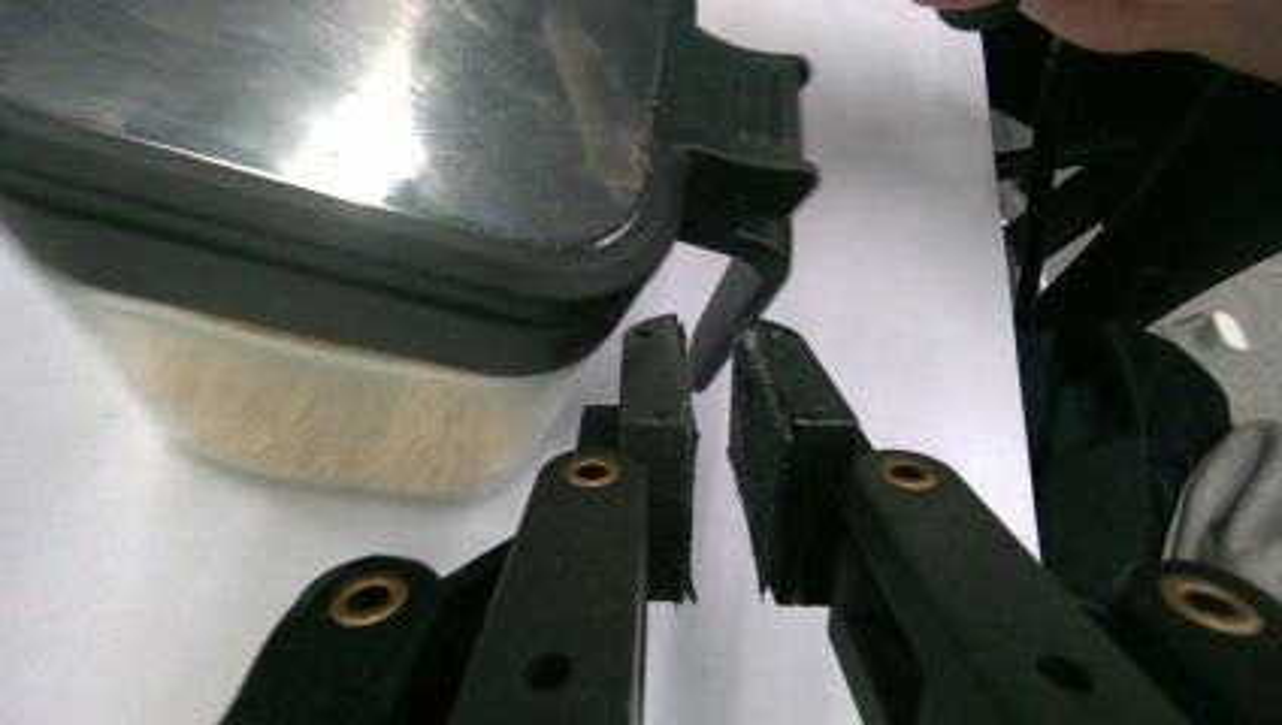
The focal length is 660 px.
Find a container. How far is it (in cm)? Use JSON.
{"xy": [355, 200], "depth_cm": 6.5}
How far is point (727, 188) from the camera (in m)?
0.079
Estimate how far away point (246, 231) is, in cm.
6.2
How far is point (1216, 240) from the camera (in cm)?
33.8
